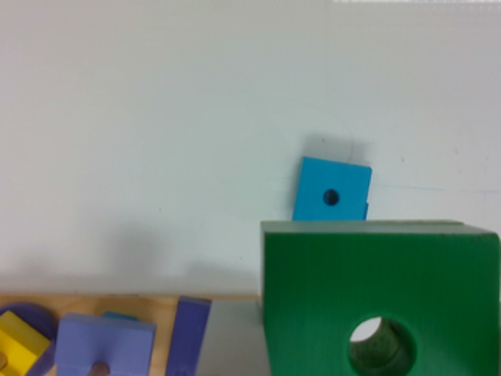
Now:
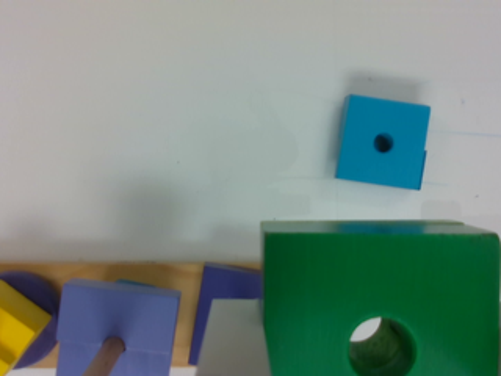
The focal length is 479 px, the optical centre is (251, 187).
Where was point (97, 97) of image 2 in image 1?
[92, 154]
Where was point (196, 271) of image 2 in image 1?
[172, 304]
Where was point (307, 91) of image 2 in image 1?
[270, 150]
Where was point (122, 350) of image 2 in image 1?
[107, 372]
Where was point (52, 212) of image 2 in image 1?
[52, 251]
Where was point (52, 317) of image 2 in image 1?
[51, 342]
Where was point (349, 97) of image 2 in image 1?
[303, 159]
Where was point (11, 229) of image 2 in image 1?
[17, 265]
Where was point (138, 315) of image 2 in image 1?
[121, 344]
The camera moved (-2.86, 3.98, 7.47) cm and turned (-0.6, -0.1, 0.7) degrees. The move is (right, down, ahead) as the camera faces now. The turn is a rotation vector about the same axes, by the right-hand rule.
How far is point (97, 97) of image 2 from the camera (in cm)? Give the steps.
Same point in image 1: (92, 154)
Lens distortion: small
Corrected for the turn = (92, 154) rotated by (0.6, 0.1, -0.7) degrees = (92, 151)
Parallax in y = 151 - 97 = 54 px
Pixels from centre = 151 - 187 = -36 px
Depth = (focal length * move down - pixels from centre * move ahead) / parallax = (479 * 3.98 - (-36) * 7.47) / 54 = (1906.42 - (-268.92)) / 54 = 2175.34 / 54 = 40.3 cm
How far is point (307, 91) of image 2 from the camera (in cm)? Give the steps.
Same point in image 1: (270, 150)
Lens distortion: small
Corrected for the turn = (270, 150) rotated by (0.6, 0.1, -0.7) degrees = (270, 145)
Parallax in y = 145 - 91 = 54 px
Pixels from centre = 145 - 187 = -42 px
Depth = (focal length * move down - pixels from centre * move ahead) / parallax = (479 * 3.98 - (-42) * 7.47) / 54 = (1906.42 - (-313.74)) / 54 = 2220.16 / 54 = 41.1 cm
